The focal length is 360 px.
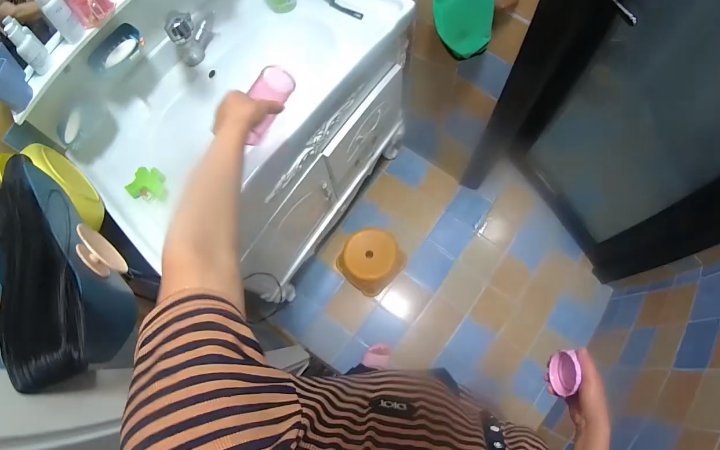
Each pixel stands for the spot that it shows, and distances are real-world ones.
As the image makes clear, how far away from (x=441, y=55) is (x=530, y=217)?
0.717 m

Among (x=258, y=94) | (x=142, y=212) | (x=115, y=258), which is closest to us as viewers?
(x=115, y=258)

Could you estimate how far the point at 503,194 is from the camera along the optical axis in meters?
1.318

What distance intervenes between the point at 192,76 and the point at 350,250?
0.739 m

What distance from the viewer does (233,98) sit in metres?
0.442

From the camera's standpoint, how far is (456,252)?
1294 millimetres

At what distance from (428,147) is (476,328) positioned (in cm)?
71.8

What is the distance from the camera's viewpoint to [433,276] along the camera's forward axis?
1.282 metres

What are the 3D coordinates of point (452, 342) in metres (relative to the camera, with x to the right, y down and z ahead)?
(0.332, 0.427, 1.218)

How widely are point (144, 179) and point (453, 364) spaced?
1.145 metres

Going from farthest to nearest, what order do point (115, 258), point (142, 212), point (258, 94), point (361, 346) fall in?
point (361, 346)
point (142, 212)
point (258, 94)
point (115, 258)

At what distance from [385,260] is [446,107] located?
53.9 cm

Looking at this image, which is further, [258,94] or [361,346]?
[361,346]

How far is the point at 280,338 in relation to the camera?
3.858 ft

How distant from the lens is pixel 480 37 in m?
0.669

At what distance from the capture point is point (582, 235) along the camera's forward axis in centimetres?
115.6

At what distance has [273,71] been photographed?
20.65 inches

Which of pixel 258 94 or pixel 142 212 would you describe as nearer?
pixel 258 94

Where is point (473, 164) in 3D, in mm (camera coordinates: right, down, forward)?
(405, -214, 1220)

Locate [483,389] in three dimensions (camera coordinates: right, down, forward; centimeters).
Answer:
(45.4, 61.2, 117.2)

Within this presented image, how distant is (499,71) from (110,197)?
3.072 feet

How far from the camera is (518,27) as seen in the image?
24.95 inches
